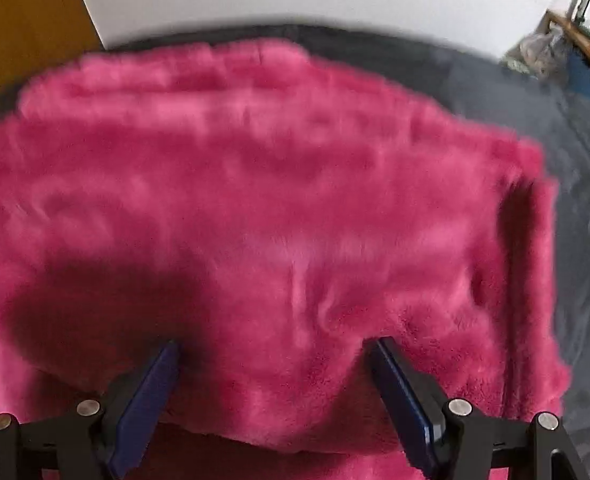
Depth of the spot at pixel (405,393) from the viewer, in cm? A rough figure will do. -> 8 centimeters from the camera.
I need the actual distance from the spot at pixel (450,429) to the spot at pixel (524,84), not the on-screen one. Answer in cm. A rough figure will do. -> I'd say 38 centimeters.
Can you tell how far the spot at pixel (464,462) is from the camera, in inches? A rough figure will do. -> Its depth is about 2 inches.
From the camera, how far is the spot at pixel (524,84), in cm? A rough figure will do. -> The depth is 28 centimeters.
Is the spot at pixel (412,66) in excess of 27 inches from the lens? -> Nope
